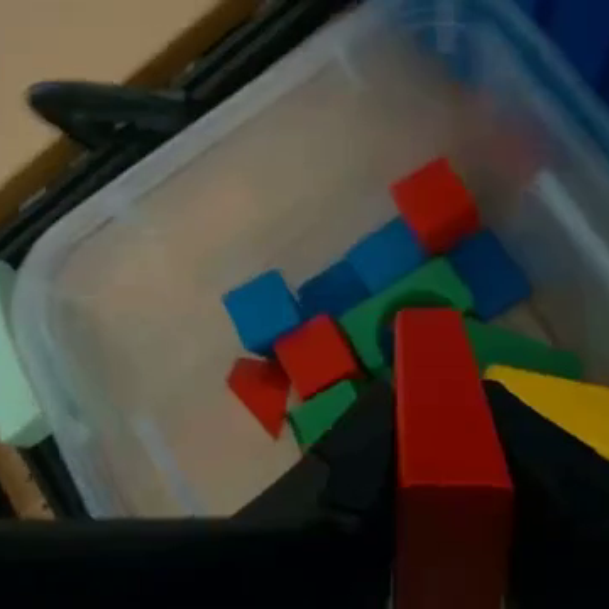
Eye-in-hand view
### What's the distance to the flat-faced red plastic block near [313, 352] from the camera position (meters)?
0.25 m.

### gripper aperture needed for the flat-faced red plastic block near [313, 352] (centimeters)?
3 cm.

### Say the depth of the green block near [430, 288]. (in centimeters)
26 cm.

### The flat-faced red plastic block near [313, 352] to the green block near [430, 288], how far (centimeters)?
6 cm.

